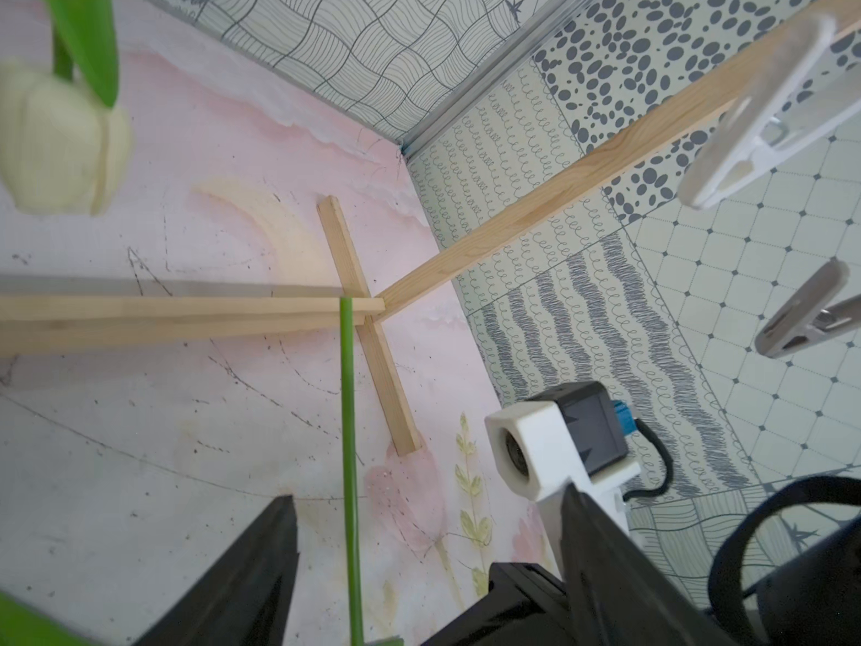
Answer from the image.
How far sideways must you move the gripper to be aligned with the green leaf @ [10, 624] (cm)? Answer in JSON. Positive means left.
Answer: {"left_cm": 17.0}
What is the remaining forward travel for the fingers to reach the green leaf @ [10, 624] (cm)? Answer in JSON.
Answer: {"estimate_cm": 1.7}
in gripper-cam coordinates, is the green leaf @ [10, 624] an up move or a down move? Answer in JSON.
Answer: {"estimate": "down"}
